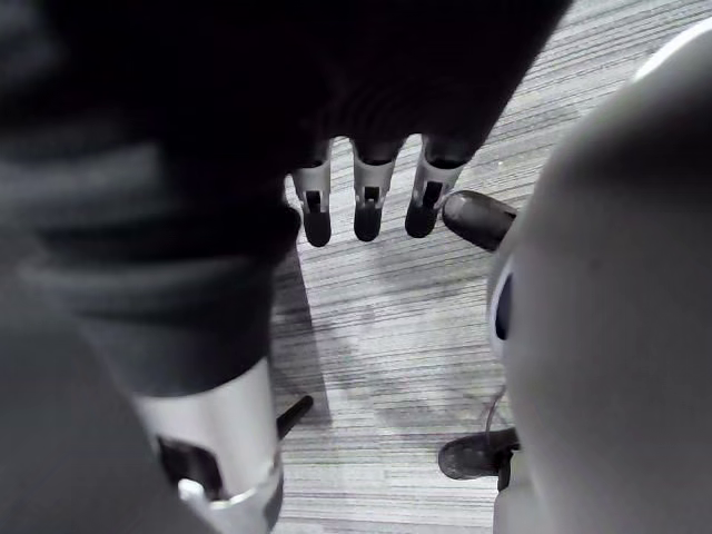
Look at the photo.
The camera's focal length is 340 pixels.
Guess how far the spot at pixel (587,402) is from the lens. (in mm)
96mm
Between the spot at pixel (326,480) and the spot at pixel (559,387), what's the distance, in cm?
66.4cm
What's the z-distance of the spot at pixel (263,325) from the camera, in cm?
8.2cm
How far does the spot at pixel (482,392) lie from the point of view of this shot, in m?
0.548m
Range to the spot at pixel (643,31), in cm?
42.3cm
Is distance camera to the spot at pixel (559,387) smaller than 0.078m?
no
